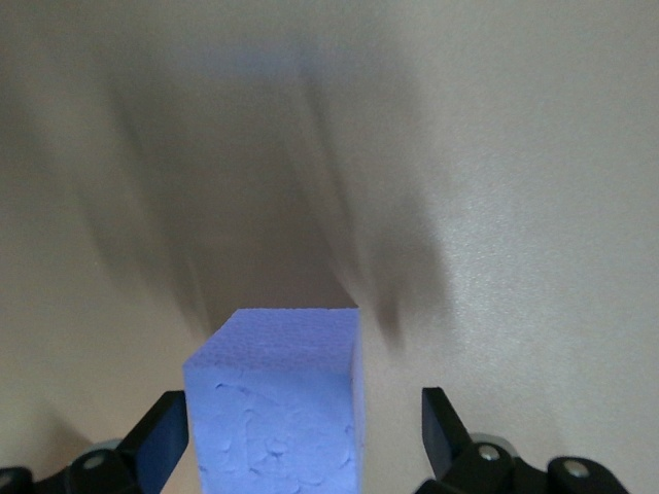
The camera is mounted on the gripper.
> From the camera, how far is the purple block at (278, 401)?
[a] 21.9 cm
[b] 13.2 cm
b
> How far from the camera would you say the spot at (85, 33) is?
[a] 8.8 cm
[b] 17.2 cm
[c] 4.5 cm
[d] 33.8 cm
b
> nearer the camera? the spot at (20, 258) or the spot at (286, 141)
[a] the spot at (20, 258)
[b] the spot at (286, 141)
b
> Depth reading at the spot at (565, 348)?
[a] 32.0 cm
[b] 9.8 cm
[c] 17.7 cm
c
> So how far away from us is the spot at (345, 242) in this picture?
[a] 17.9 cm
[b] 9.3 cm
a
